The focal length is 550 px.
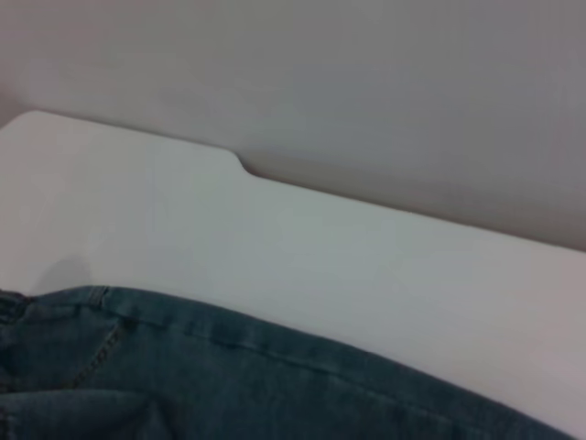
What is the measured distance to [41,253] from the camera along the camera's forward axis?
49.9 cm

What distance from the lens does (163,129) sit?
56.3 cm

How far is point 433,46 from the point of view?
301mm

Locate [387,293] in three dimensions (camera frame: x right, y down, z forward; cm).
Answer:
(5.6, 4.6, 35.1)

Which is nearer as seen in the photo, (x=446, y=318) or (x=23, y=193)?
(x=446, y=318)

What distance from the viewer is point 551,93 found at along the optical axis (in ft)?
0.93

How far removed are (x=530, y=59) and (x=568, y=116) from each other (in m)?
0.04

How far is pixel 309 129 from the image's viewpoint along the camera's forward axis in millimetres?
423

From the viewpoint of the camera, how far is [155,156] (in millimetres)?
556

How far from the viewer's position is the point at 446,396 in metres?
0.29

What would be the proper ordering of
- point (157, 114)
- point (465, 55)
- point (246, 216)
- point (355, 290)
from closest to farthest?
1. point (465, 55)
2. point (355, 290)
3. point (246, 216)
4. point (157, 114)

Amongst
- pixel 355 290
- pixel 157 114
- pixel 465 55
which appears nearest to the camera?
pixel 465 55

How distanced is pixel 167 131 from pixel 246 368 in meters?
0.30

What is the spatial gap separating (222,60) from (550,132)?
23.6 centimetres

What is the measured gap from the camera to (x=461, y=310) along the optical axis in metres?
0.33

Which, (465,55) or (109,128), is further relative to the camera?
(109,128)

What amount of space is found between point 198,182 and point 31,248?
164 mm

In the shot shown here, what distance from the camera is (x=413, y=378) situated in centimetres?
30.2

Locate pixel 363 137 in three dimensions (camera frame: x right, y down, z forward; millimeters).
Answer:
(46, -59, 394)

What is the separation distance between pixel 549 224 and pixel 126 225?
33.8 cm

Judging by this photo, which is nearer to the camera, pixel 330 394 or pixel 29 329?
pixel 330 394

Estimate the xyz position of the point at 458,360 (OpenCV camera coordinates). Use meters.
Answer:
(0.087, 0.076, 0.305)

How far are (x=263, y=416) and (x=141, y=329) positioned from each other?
0.12 metres
